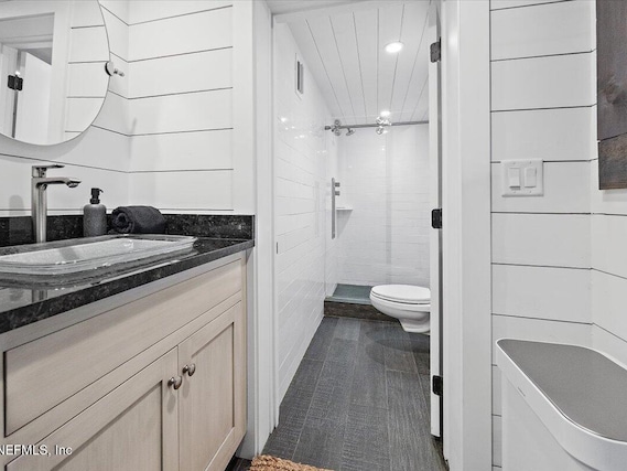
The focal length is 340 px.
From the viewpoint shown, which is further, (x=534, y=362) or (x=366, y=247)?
(x=366, y=247)

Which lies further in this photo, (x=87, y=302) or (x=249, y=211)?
(x=249, y=211)

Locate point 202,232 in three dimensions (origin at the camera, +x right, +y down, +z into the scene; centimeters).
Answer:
(-49, -1, 147)

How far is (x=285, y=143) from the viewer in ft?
6.48

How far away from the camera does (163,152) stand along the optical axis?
1.52 meters

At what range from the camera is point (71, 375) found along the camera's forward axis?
0.59m

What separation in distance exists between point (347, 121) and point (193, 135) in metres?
2.81

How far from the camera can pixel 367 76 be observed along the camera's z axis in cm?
279

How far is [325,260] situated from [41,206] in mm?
2691

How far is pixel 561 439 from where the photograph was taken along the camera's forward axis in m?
0.66

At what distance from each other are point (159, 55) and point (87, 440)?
152 cm

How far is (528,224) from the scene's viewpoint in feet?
3.71

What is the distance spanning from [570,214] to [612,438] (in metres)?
0.72

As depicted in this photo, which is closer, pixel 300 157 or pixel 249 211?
pixel 249 211

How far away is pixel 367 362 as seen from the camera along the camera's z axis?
2422 millimetres

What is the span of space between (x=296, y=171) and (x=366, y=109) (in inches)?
69.4

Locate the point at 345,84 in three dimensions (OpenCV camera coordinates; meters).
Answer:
(0.28, -1.32, 2.96)

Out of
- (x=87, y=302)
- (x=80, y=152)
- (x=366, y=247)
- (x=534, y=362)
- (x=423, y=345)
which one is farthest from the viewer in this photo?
(x=366, y=247)

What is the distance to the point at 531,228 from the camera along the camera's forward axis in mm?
1131

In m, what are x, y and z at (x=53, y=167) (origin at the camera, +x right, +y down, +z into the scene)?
(-0.84, -0.22, 1.06)

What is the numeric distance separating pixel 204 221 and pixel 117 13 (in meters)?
1.00

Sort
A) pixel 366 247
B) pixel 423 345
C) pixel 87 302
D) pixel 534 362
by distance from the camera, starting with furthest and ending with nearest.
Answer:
pixel 366 247
pixel 423 345
pixel 534 362
pixel 87 302

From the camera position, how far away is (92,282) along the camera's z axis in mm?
622
